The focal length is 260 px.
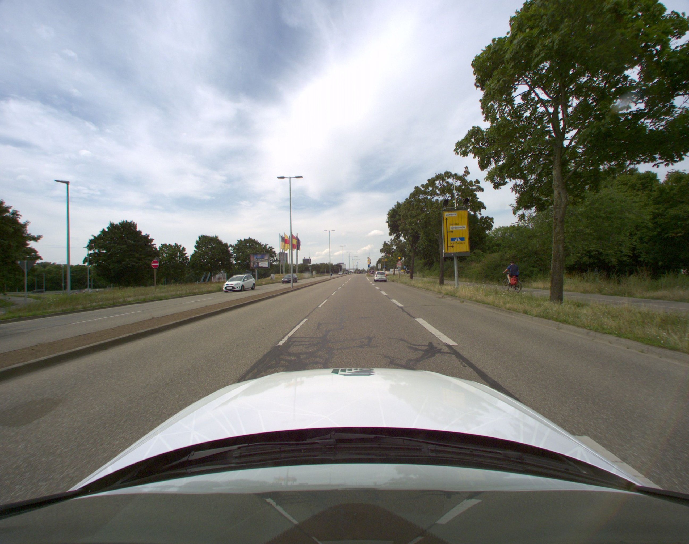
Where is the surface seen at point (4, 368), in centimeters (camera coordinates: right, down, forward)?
(-541, 152, 405)

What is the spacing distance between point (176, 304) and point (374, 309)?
12270 mm

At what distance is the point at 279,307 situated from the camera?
1142 centimetres

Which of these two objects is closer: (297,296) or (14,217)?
(297,296)

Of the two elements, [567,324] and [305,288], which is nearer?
[567,324]

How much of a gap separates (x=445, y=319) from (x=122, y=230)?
67.7 metres

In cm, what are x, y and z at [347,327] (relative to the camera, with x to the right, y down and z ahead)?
(-4, 157, 721)

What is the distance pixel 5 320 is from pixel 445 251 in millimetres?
19916

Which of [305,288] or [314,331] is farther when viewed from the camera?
[305,288]

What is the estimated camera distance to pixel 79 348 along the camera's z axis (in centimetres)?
511

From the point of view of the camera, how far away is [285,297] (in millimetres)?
16289

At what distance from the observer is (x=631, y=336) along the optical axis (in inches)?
204

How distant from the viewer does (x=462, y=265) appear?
3010 cm

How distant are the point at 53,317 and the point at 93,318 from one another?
3663mm

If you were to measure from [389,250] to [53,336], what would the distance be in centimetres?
5326

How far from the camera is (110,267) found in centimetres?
4891

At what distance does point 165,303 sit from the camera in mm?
16053

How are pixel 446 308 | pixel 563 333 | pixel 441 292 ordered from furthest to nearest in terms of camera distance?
pixel 441 292, pixel 446 308, pixel 563 333

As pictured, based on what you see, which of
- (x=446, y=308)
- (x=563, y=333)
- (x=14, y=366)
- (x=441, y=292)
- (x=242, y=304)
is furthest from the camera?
(x=441, y=292)

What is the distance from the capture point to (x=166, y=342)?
232 inches

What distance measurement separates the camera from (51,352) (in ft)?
15.9

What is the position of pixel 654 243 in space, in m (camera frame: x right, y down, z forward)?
(29.19, -2.52, 24.67)

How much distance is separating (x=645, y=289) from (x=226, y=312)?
60.7 feet
